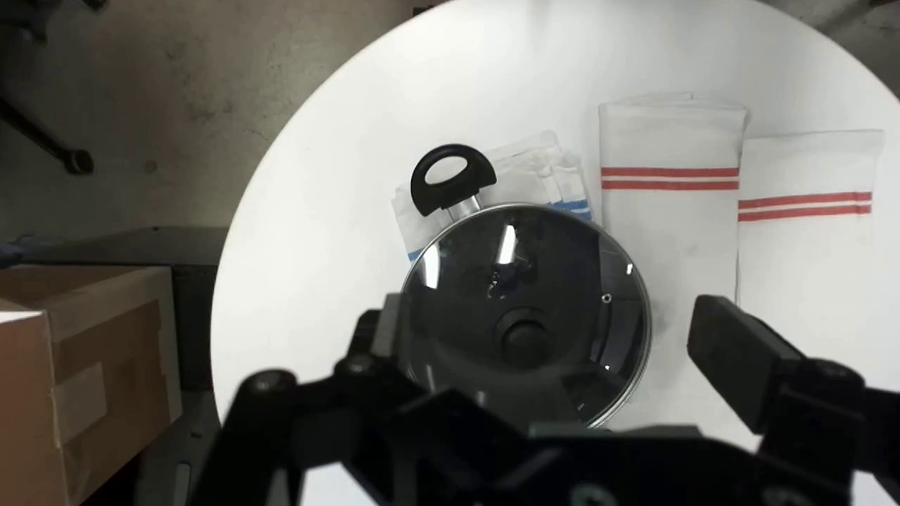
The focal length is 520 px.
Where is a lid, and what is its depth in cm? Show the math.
Position in the image: (523, 334)
Opposite edges: (415, 264), (644, 363)
Span in pixels = sqrt((644 - 415)**2 + (363 - 264)**2) = 249 px
Actual span ~ 24.1 cm
Distance from the camera = focal length * actual span / span in pixels = 520 * 24.1 / 249 = 50.3 cm
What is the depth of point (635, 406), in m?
0.63
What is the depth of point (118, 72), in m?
1.49
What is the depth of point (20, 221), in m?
1.59
